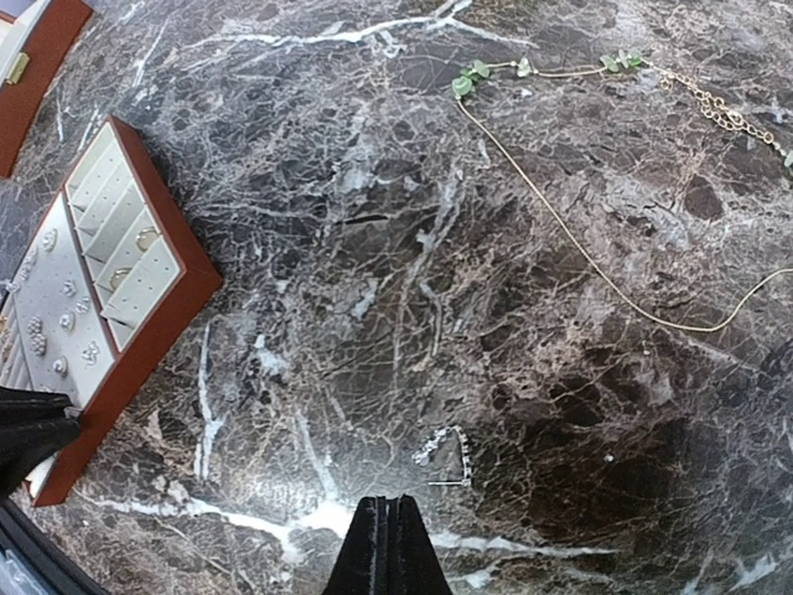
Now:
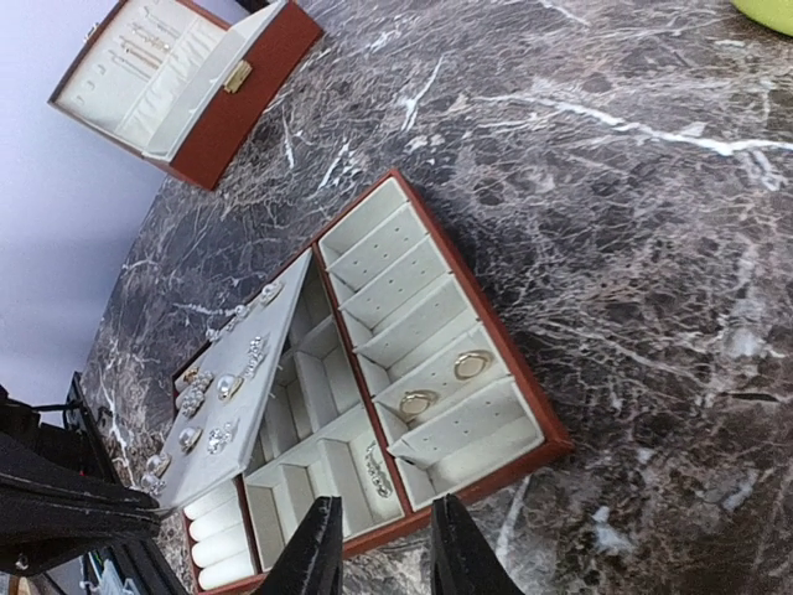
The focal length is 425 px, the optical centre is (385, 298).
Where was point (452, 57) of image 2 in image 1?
[175, 17]
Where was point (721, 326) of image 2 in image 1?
[334, 172]
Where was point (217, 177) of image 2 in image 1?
[10, 165]
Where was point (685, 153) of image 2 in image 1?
[321, 48]
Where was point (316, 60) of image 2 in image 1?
[84, 39]
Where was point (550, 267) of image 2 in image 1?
[214, 164]
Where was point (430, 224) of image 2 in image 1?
[129, 155]
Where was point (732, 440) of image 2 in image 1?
[350, 258]
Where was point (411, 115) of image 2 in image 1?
[140, 74]
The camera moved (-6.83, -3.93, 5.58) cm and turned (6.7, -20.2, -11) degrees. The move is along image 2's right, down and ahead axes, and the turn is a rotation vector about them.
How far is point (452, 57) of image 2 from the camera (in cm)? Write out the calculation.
In image 1: (175, 17)
Lens distortion: too large to triangulate
Depth ≈ 25.8 cm
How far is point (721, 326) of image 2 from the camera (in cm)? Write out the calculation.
In image 1: (334, 172)
Lens distortion: too large to triangulate
Depth ≈ 11.5 cm
